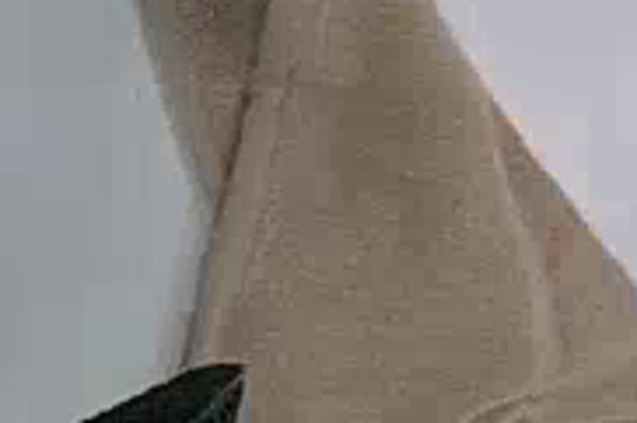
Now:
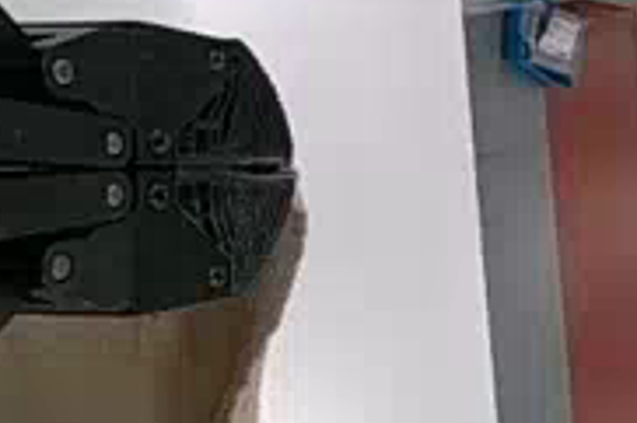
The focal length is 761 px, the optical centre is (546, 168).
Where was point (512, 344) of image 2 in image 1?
out of view
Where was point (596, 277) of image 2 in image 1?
out of view
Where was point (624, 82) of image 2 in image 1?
out of view
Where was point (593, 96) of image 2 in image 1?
out of view
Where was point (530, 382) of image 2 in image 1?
out of view
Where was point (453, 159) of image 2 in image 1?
out of view
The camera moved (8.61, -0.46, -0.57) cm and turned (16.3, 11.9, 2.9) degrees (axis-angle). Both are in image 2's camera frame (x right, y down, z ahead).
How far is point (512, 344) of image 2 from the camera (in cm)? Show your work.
In image 1: out of view, so can't triangulate
Estimated depth ≈ 216.0 cm
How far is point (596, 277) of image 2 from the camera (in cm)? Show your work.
In image 1: out of view, so can't triangulate
Estimated depth ≈ 266.7 cm
